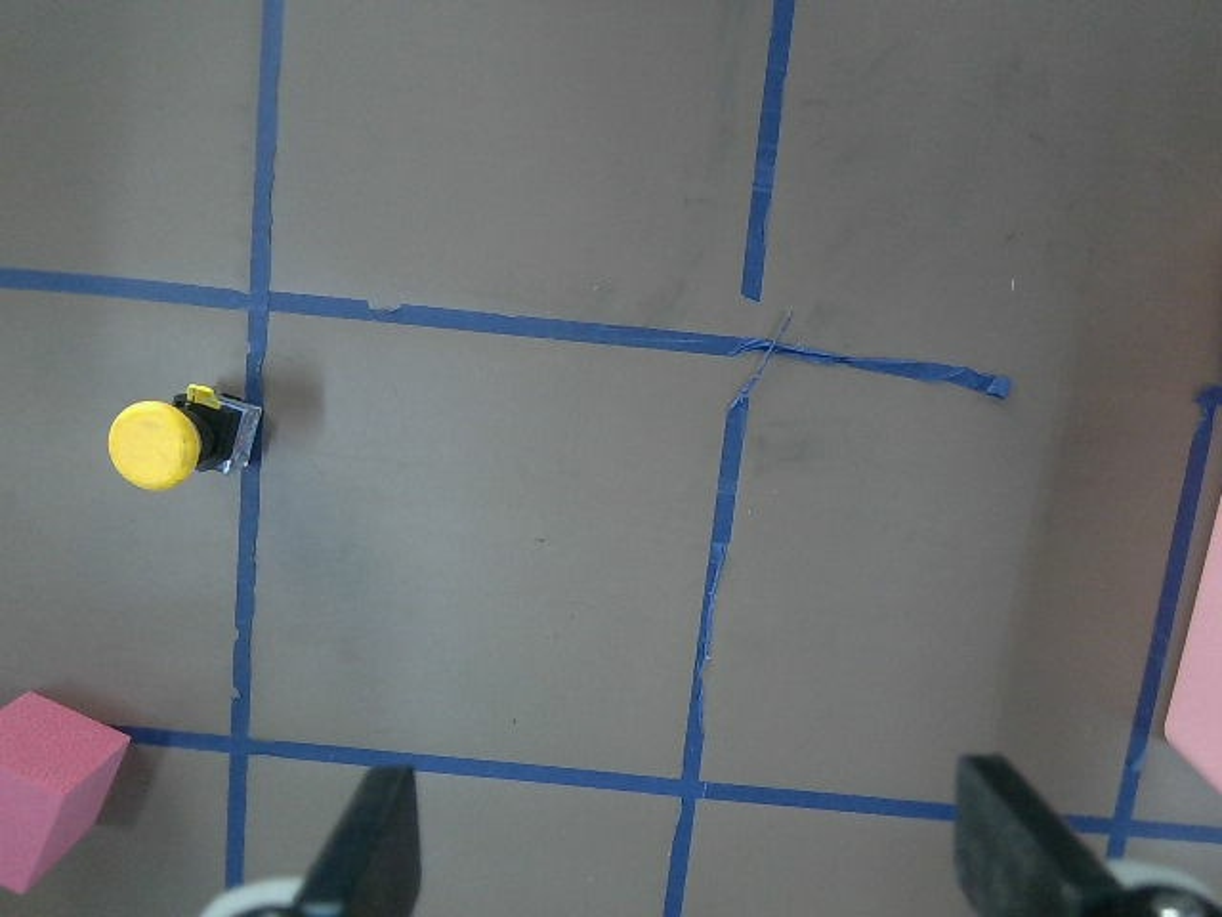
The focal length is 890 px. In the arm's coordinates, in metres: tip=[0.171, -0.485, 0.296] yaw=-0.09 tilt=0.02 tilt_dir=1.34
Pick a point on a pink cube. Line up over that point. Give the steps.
Pink cube: pixel (62, 759)
Spot straight below the gripper: (642, 524)
Offset right in the picture ≈ -0.290 m
Offset up in the picture ≈ -0.105 m
Picture right, in the arm's axes = (cos(yaw), sin(yaw)) = (cos(-0.09), sin(-0.09)) = (0.996, -0.090)
Picture up, in the arm's axes = (-sin(yaw), cos(yaw)) = (0.090, 0.996)
Move = offset right · picture right + offset up · picture up = -0.290 · (0.996, -0.090) + (-0.105) · (0.090, 0.996) = (-0.298, -0.078) m
New position = tip + move = (0.171, -0.485) + (-0.298, -0.078) = (-0.127, -0.563) m
Distance to move = √((-0.298)² + (-0.078)²) = 0.308 m
Lined up already (within 0.02 m)? 0.308 ≥ 0.02, so no
